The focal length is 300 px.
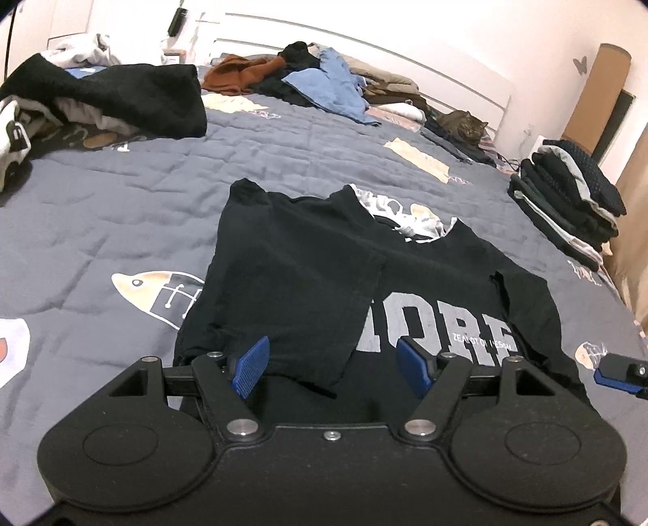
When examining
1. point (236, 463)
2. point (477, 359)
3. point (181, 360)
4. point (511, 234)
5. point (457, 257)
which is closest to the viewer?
point (236, 463)

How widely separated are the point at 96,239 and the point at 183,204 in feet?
0.34

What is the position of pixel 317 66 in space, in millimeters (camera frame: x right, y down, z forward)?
(-55, -750, 955)

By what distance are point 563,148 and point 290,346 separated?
3.172ft

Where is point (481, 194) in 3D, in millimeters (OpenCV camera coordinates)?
(407, -199, 740)

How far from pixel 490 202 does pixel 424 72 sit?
110.0cm

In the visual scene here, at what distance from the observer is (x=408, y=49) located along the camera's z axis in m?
1.28

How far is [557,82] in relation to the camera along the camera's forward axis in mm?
1299

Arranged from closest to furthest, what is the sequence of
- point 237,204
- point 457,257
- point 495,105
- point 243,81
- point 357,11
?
point 237,204
point 457,257
point 243,81
point 357,11
point 495,105

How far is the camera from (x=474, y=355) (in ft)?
0.86

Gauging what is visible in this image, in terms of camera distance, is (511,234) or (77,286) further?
(511,234)

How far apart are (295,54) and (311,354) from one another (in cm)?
113.8

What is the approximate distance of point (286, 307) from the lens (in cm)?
21.9

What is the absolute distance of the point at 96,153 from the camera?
1.040ft

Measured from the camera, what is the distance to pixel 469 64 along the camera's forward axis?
4.297ft

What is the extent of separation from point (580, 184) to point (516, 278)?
56.2 cm

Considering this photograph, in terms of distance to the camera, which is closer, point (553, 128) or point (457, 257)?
point (457, 257)

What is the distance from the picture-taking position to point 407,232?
1.243ft

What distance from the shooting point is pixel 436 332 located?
0.27m

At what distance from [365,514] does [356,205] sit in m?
0.34

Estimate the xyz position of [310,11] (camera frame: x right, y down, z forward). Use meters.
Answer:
(-0.111, -1.329, 1.158)

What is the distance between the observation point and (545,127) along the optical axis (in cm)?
150.9

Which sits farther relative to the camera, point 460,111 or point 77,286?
point 460,111
